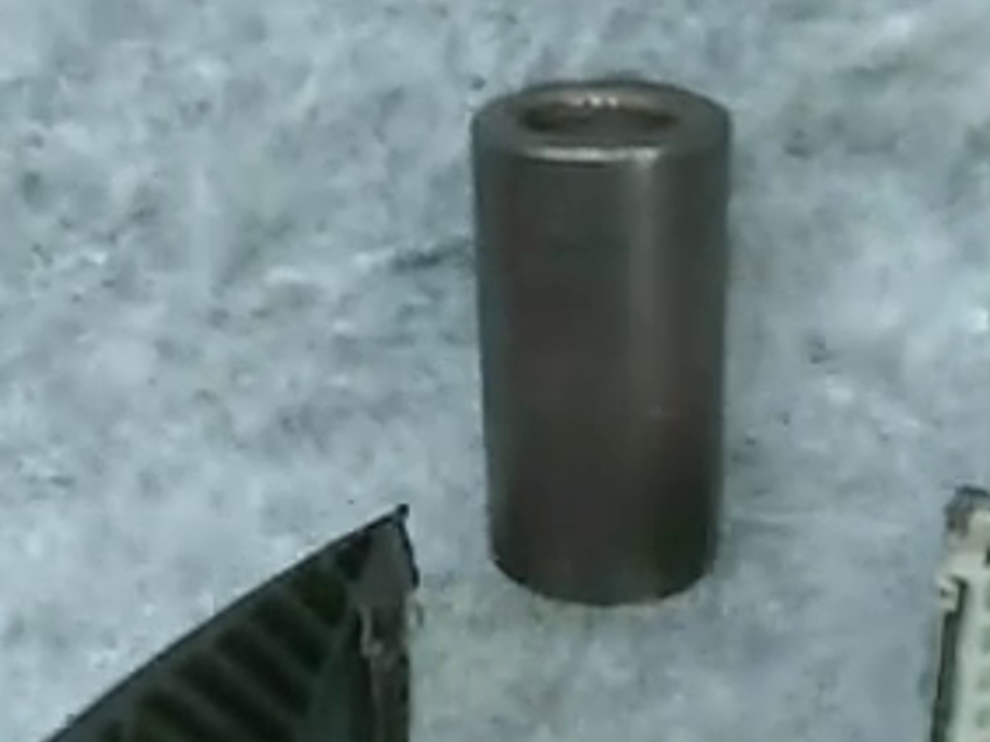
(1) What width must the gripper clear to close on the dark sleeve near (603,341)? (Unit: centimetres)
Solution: 1.7 centimetres
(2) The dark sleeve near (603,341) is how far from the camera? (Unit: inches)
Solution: 4.2 inches
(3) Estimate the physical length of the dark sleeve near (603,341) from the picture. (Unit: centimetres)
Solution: 3.8 centimetres
